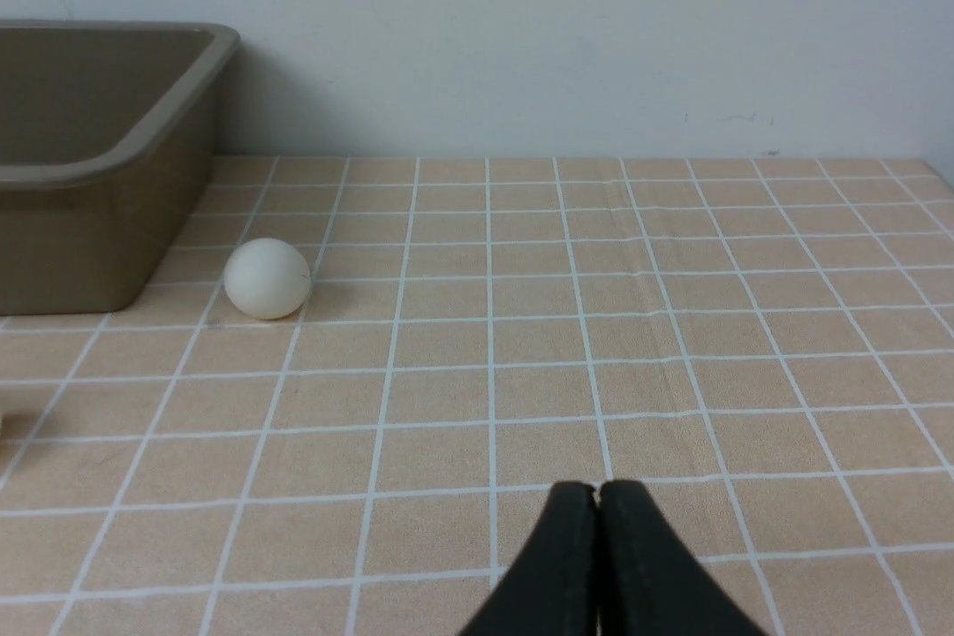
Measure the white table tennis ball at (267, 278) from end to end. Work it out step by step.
Physical size ≈ 4.0 cm
Edges: (267, 238), (267, 319)
Size in pixels = 319 - 238 = 81 px
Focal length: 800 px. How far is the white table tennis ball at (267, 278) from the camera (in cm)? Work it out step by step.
Depth = focal length × physical size / size in pixels = 800 × 4.0 / 81 = 39.5 cm
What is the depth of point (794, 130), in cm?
56.4
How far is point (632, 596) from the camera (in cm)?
8.3
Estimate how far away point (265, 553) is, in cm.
29.7
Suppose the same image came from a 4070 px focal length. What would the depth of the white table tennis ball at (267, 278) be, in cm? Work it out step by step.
Depth = focal length × physical size / size in pixels = 4070 × 4.0 / 81 = 201.0 cm
